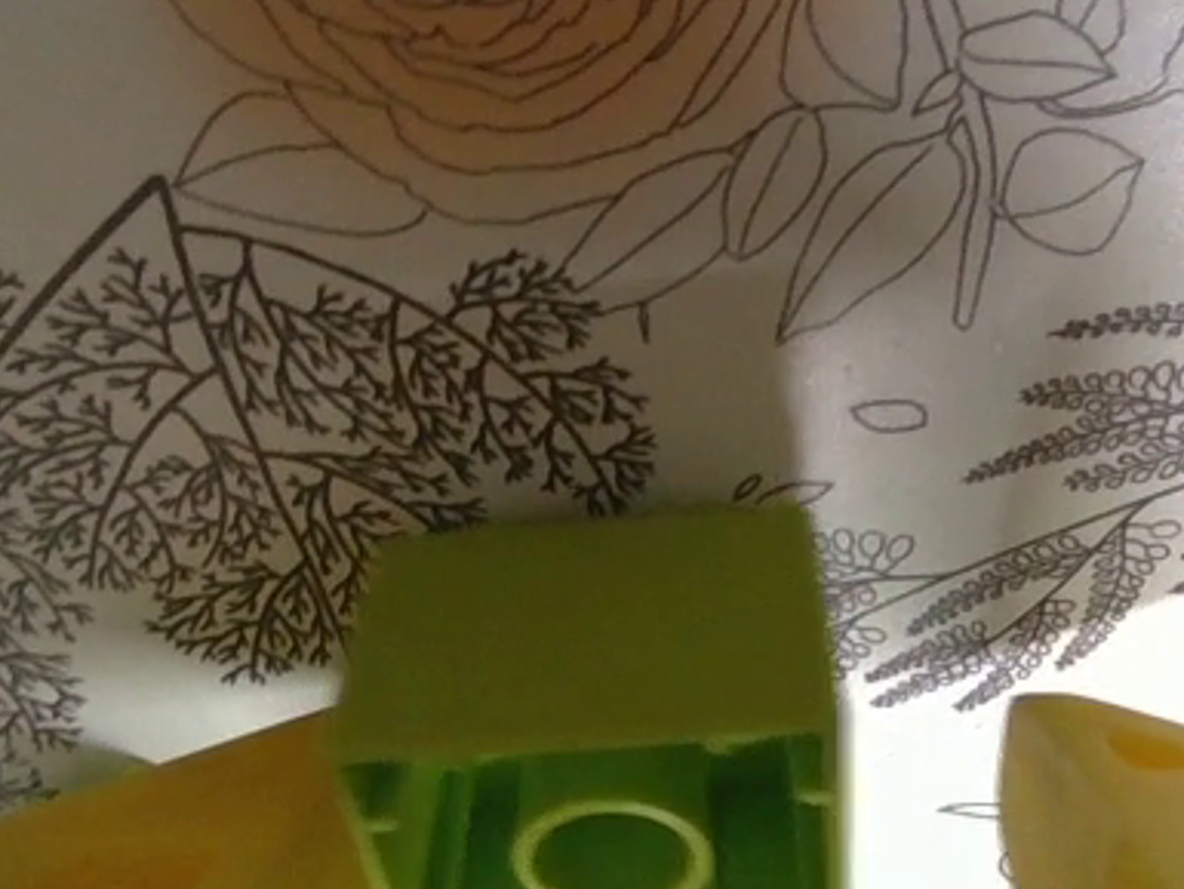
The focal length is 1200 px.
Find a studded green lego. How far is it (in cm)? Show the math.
Position in the image: (592, 712)
Endpoints: (347, 792), (839, 777)
Size in the image = √((839 - 347)² + (792 - 777)²) = 492 px
Physical size ≈ 3.1 cm
Distance from the camera = focal length · physical size / size in the image = 1200 · 3.1 / 492 = 7.6 cm
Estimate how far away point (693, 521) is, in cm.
8.8
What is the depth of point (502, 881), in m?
0.08
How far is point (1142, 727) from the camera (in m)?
0.08
